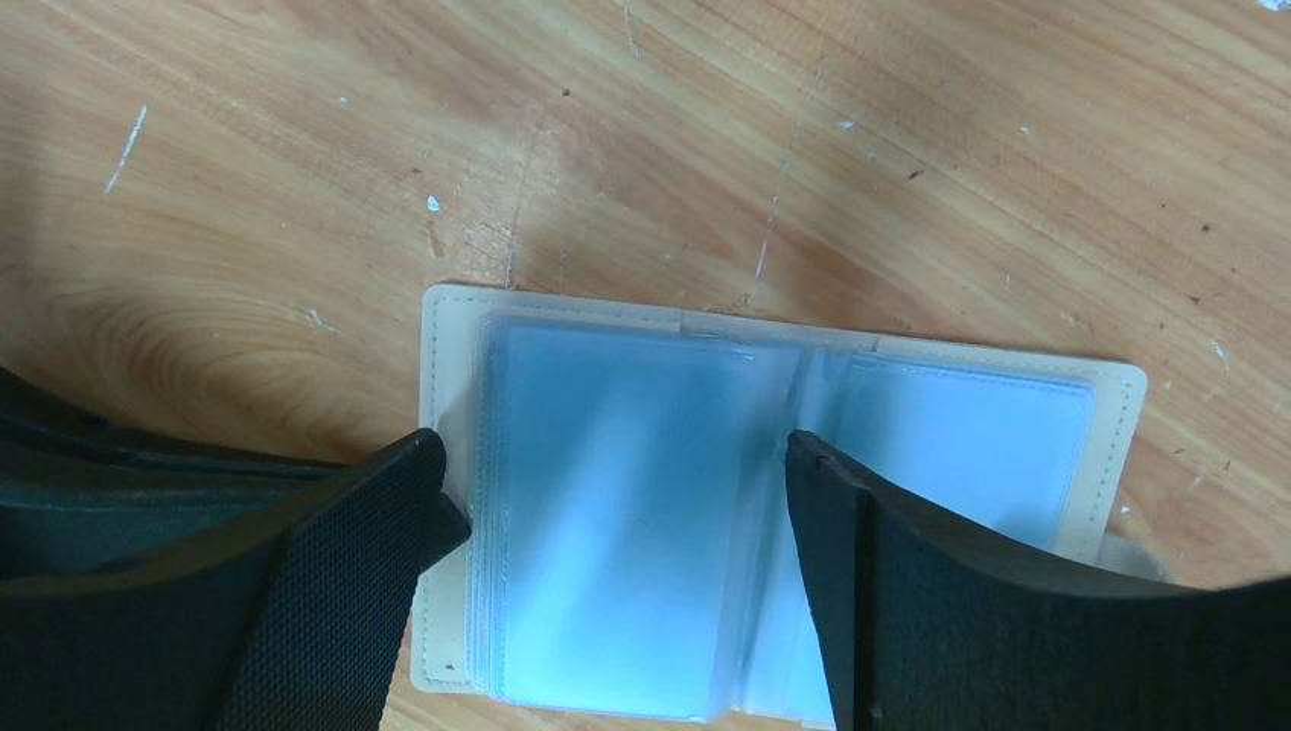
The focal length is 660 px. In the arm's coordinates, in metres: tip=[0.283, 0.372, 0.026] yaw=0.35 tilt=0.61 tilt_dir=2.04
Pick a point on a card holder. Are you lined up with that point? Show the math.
Card holder: at (615, 602)
Going straight down, the gripper lands at: (613, 446)
Error right in the picture ~ 0.000 m
Error up in the picture ~ -0.040 m
Picture right, in the arm's axes = (cos(yaw), sin(yaw)) = (cos(0.35), sin(0.35)) = (0.939, 0.343)
Picture up, in the arm's axes = (-sin(yaw), cos(yaw)) = (-0.343, 0.939)
Move = error right * picture right + error up * picture up = 0.000 * (0.939, 0.343) + (-0.040) * (-0.343, 0.939) = (0.014, -0.038) m
New position = tip + move = (0.283, 0.372) + (0.014, -0.038) = (0.297, 0.334) m
Distance to move = sqrt(0.014**2 + (-0.038)**2) = 0.040 m
Lined up (within 0.02 m)? 0.040 >= 0.02, so no
